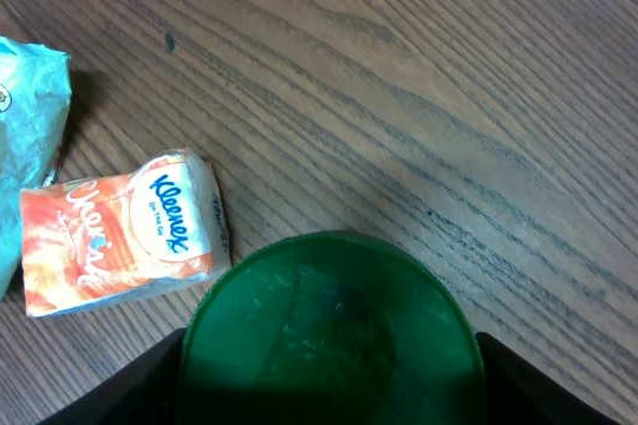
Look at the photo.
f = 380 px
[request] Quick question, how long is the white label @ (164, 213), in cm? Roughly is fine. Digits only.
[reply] 3
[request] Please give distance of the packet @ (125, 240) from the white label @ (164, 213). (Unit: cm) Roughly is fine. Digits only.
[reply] 2
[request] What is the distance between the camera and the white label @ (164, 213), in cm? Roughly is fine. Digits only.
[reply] 14
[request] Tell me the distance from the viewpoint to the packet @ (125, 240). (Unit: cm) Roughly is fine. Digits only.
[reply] 14
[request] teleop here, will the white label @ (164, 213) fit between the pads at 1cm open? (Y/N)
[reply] N
